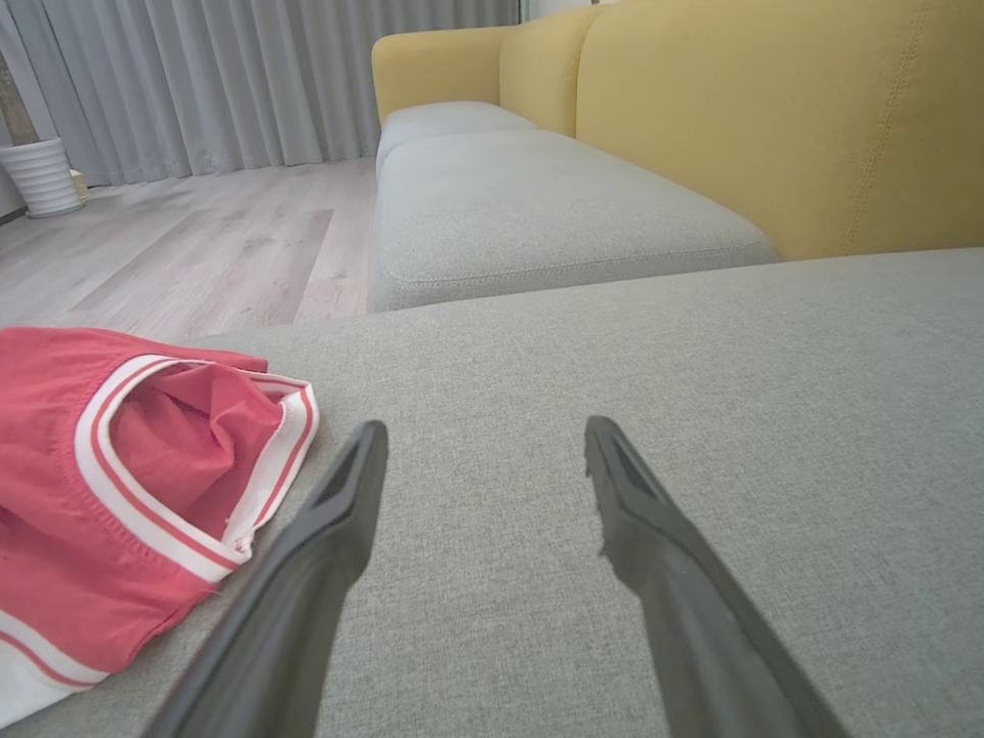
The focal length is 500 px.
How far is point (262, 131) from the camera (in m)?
3.344
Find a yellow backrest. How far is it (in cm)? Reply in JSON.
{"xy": [863, 116], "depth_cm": 57.5}
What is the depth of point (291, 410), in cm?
27.1
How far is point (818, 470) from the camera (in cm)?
24.5
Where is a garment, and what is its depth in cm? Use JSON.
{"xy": [66, 462], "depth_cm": 20.9}
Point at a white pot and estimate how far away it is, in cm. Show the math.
Pixel: (34, 162)
Edges: (16, 185), (69, 167)
Apparent size = √((69 - 16)² + (185 - 167)²) = 56 px
Real size ≈ 27.5 cm
Depth = focal length · real size / apparent size = 500 · 27.5 / 56 = 245.5 cm
